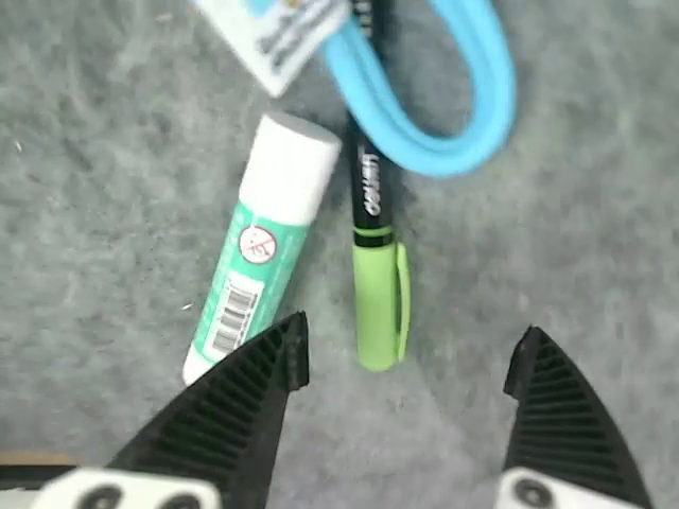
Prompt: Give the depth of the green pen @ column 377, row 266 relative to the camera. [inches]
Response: about 5 in

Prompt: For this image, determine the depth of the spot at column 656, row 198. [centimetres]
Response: about 14 cm

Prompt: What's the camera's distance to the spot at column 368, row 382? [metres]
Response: about 0.16 m

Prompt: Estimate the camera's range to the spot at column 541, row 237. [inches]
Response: about 6 in

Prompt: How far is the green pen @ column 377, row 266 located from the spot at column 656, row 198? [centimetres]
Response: about 8 cm

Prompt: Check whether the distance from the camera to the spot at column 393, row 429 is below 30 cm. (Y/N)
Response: Y

